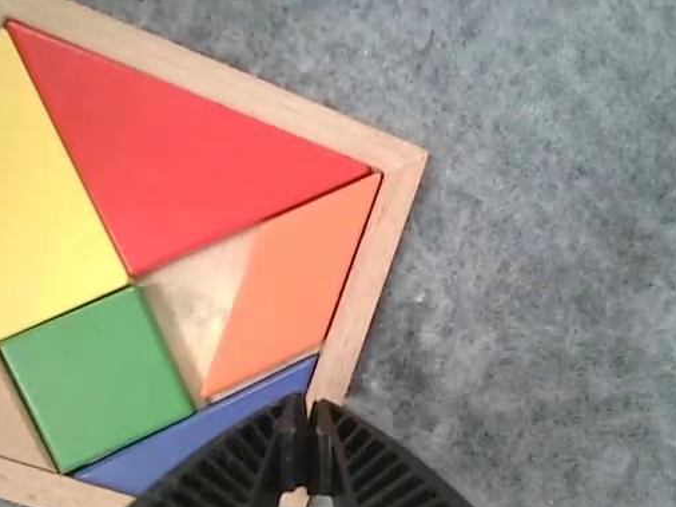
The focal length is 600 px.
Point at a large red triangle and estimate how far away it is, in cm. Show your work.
Position in the image: (181, 171)
Edge pixels: (122, 257), (189, 94)
Size in pixels = √((189 - 122)² + (257 - 94)²) = 176 px
Physical size ≈ 4.5 cm
Distance = focal length × physical size / size in pixels = 600 × 4.5 / 176 = 15.3 cm
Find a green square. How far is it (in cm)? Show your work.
Position in the image: (94, 371)
Edge pixels: (29, 409), (165, 346)
Size in pixels = √((165 - 29)² + (409 - 346)²) = 150 px
Physical size ≈ 3.5 cm
Distance = focal length × physical size / size in pixels = 600 × 3.5 / 150 = 14.0 cm
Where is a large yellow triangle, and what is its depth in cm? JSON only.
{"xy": [14, 250], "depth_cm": 14.7}
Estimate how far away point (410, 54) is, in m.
0.173
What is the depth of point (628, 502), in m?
0.182
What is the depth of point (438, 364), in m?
0.173
